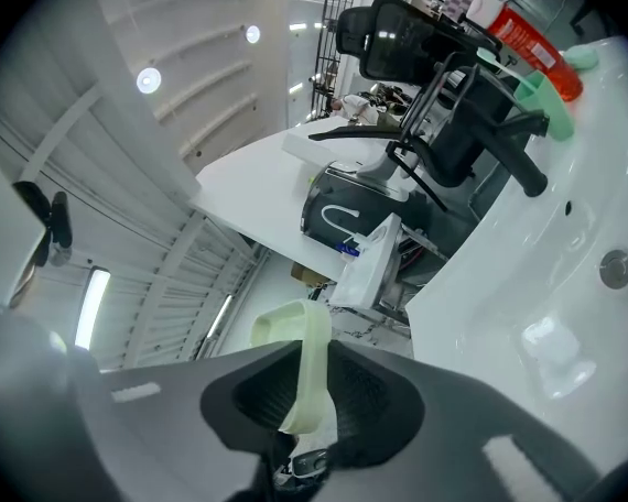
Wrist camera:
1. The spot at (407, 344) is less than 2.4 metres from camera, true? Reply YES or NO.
YES
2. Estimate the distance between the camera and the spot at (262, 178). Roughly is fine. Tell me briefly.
2.7 metres from the camera.
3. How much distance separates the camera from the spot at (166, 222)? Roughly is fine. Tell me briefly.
Roughly 1.7 metres from the viewpoint.
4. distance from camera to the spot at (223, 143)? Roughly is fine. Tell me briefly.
4.9 metres.
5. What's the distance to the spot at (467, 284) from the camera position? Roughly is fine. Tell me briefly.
It's roughly 0.2 metres from the lens.
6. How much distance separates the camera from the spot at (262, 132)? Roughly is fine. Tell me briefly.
It's roughly 6.3 metres from the lens.
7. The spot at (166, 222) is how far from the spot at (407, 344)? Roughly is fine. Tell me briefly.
That's roughly 2.9 metres.
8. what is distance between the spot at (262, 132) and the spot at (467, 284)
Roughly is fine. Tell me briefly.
I'd say 8.4 metres.
